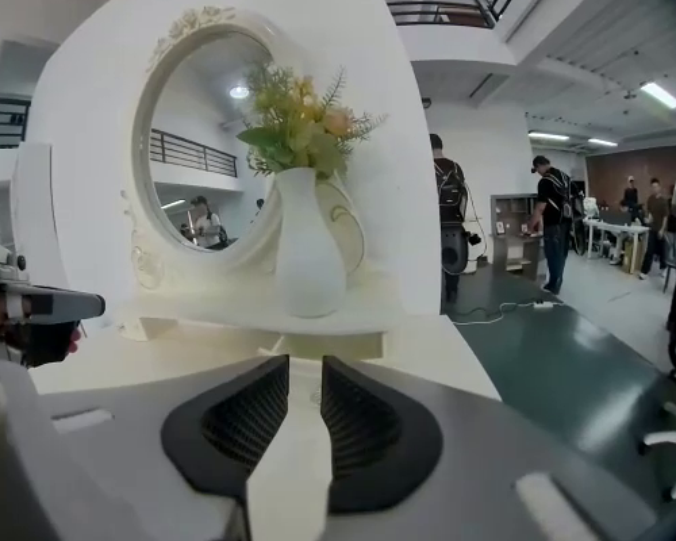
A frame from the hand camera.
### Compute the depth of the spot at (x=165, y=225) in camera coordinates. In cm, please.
45.9 centimetres

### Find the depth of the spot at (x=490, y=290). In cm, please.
258.2 centimetres

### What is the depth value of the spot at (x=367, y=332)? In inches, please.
11.4 inches

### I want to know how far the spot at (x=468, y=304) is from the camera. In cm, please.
230.5 centimetres

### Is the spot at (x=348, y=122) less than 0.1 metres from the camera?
no

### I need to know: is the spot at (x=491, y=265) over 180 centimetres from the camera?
yes

